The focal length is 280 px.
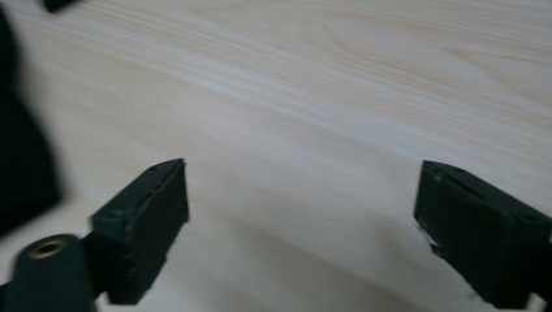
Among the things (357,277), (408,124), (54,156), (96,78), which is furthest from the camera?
(96,78)

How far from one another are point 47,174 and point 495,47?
248mm

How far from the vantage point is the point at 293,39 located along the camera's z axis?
16.9cm

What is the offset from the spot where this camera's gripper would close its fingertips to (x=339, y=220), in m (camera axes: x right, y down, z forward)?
(0.018, 0.021, 0.009)

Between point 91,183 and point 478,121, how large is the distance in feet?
0.63

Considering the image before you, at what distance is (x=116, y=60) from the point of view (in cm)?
18.3

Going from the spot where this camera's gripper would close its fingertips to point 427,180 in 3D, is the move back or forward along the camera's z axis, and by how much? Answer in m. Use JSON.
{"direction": "back", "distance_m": 0.028}

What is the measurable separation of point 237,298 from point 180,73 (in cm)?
12.8

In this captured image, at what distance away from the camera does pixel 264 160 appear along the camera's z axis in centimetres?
13.8

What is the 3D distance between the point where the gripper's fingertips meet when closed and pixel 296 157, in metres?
0.02

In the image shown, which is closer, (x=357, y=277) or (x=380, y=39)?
(x=357, y=277)

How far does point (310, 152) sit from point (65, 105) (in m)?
0.15

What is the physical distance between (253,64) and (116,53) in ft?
0.31

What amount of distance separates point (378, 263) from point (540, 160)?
85mm

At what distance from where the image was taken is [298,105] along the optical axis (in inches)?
5.85

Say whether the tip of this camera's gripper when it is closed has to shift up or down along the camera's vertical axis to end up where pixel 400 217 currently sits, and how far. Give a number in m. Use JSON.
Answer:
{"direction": "down", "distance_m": 0.020}

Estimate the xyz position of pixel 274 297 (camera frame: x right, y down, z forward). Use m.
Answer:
(-0.001, 0.056, 0.112)

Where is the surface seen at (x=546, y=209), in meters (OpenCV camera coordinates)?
(0.108, 0.022, 0.113)

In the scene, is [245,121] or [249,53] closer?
[245,121]

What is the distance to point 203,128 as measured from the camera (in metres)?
0.15

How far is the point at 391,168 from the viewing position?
0.13 m

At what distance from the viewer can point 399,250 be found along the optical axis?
0.11 m

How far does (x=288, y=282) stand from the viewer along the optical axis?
113mm

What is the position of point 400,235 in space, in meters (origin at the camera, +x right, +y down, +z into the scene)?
(0.051, 0.033, 0.115)

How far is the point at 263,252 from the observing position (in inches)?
4.70

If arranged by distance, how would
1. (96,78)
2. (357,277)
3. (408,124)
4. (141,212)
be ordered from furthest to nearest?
(96,78) > (408,124) > (357,277) > (141,212)
